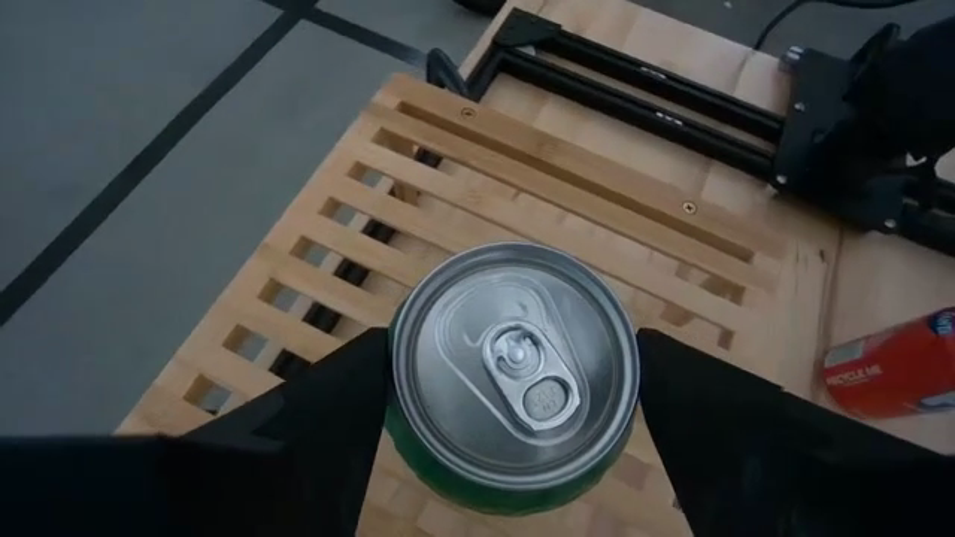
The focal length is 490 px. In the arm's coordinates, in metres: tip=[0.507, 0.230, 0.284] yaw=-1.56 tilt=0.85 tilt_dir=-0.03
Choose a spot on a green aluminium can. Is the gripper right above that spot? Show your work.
Green aluminium can: at (515, 357)
Spot straight below the gripper: (525, 357)
Gap right in the picture ≈ -0.003 m
Gap up in the picture ≈ -0.002 m
Picture right, in the arm's axes = (cos(yaw), sin(yaw)) = (cos(-1.56), sin(-1.56)) = (0.011, -1.000)
Picture up, in the arm's axes = (-sin(yaw), cos(yaw)) = (1.000, 0.011)
Move = gap right × picture right + gap up × picture up = -0.003 × (0.011, -1.000) + (-0.002) × (1.000, 0.011) = (-0.002, 0.003) m
Goal = tip + move = (0.507, 0.230) + (-0.002, 0.003) = (0.505, 0.233) m
Length of the move = √((-0.002)² + 0.003²) = 0.004 m
Lined up (within 0.02 m)? 0.004 < 0.02, so yes
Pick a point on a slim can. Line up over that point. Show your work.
Slim can: at (890, 370)
Spot straight below the gripper: (525, 357)
Gap right in the picture ≈ 0.301 m
Gap up in the picture ≈ 0.072 m, after correcting for the viewing angle (in raw pixels, the point is below the landing spot)
Picture right, in the arm's axes = (cos(yaw), sin(yaw)) = (cos(-1.56), sin(-1.56)) = (0.011, -1.000)
Picture up, in the arm's axes = (-sin(yaw), cos(yaw)) = (1.000, 0.011)
Move = gap right × picture right + gap up × picture up = 0.301 × (0.011, -1.000) + 0.072 × (1.000, 0.011) = (0.075, -0.300) m
Goal = tip + move = (0.507, 0.230) + (0.075, -0.300) = (0.582, -0.070) m
Length of the move = √(0.075² + (-0.300)²) = 0.309 m
Lined up to begin with (within 0.02 m)? 0.309 ≥ 0.02, so no
